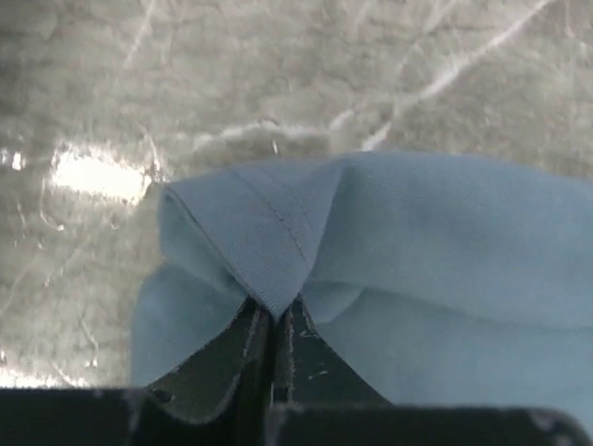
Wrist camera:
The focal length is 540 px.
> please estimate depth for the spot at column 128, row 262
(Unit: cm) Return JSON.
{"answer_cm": 19.5}
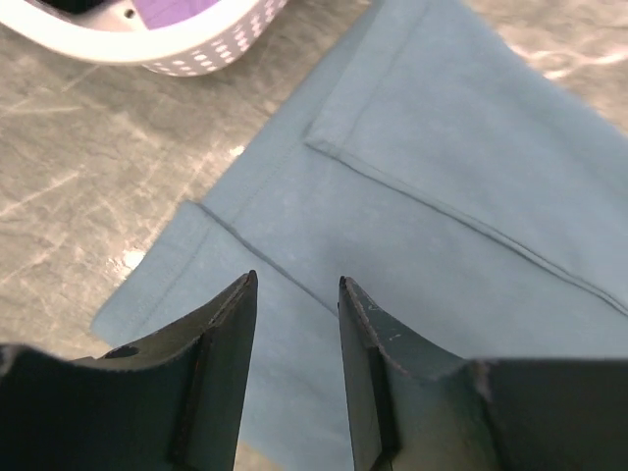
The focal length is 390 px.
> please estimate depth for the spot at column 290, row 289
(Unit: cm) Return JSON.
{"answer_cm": 23.9}
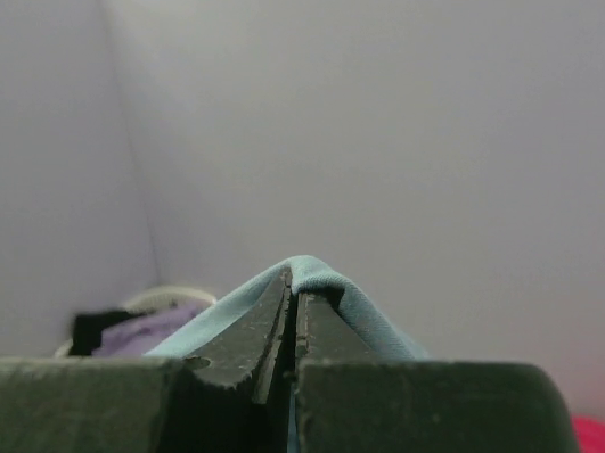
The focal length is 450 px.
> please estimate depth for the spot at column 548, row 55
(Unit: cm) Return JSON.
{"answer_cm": 61.6}
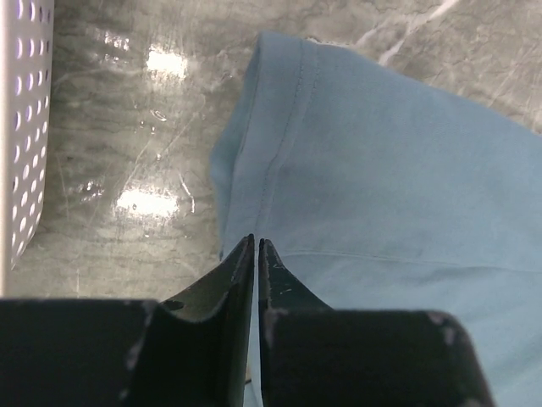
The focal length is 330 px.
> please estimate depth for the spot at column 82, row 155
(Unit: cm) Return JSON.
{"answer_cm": 16.8}
